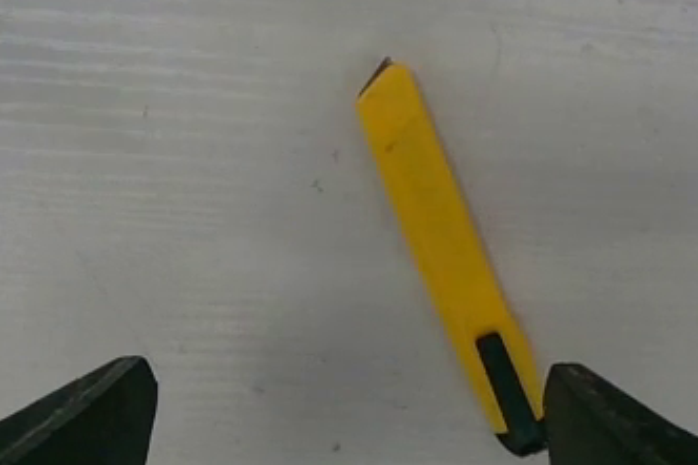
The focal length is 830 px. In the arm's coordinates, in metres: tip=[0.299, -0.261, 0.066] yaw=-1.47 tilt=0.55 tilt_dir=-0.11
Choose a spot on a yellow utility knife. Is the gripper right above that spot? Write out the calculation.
Yellow utility knife: pixel (438, 228)
Where the gripper would land: (328, 293)
Offset right in the image ≈ 0.023 m
Offset up in the image ≈ 0.017 m
Image right, in the arm's axes = (cos(yaw), sin(yaw)) = (cos(-1.47), sin(-1.47)) = (0.101, -0.995)
Image up, in the arm's axes = (-sin(yaw), cos(yaw)) = (0.995, 0.101)
Move = offset right × image right + offset up × image up = 0.023 × (0.101, -0.995) + 0.017 × (0.995, 0.101) = (0.019, -0.021) m
Goal = tip + move = (0.299, -0.261) + (0.019, -0.021) = (0.318, -0.282) m
Distance to move = √(0.019² + (-0.021)²) = 0.028 m
Lined up (within 0.02 m)? 0.028 ≥ 0.02, so no
